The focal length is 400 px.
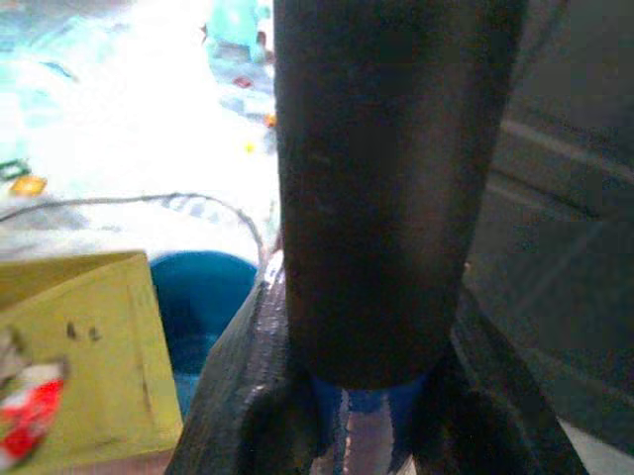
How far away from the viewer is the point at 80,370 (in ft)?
1.649

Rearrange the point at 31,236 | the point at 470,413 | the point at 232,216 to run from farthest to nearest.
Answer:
1. the point at 232,216
2. the point at 31,236
3. the point at 470,413

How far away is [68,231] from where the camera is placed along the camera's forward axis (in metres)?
1.018

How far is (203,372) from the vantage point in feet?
0.214

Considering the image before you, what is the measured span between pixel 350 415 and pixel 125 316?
0.540 m

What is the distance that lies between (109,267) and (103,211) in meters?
0.623

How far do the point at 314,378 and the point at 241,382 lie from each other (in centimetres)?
1.1

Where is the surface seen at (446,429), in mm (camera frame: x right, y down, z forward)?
(19, 30, 60)

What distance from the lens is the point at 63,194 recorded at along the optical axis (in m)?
1.107

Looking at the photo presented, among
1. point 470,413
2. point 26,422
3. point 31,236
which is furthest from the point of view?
point 31,236

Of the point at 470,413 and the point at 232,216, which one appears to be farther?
the point at 232,216

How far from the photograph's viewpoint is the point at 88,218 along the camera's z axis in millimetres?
1066

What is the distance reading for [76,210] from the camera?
1076 mm

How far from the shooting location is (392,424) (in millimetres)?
64

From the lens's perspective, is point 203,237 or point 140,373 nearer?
point 140,373

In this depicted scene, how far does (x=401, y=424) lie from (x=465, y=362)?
0.015 meters

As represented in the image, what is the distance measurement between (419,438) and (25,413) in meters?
0.570

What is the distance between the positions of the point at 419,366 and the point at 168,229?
1128mm

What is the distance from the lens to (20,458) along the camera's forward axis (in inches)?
17.61

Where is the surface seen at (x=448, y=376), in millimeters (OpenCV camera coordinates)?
(20, 22, 60)

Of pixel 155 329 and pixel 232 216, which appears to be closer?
pixel 155 329

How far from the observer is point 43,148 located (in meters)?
1.219

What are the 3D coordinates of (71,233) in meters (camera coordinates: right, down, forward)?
(-0.621, 0.000, 1.018)
